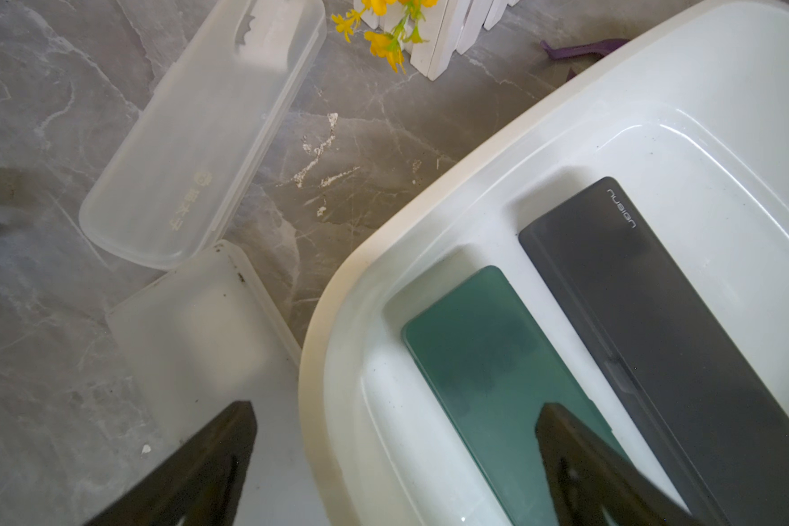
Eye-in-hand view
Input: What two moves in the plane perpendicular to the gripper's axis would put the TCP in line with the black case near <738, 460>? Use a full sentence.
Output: Aiming the tool tip at the black case near <738, 460> without moving forward requires 19.3 centimetres to the right and 8.5 centimetres down.
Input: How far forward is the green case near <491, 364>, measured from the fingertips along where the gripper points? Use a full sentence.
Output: The fingertips would come level with the green case near <491, 364> after a forward move of 6.0 centimetres.
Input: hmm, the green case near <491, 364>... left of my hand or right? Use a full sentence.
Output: In this image, the green case near <491, 364> sits on the gripper's right.
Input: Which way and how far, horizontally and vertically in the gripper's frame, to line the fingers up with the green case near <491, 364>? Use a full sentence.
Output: In the tool frame, pointing the fingers straight at the green case near <491, 364> calls for a shift of 5.6 centimetres to the right and 4.1 centimetres down.
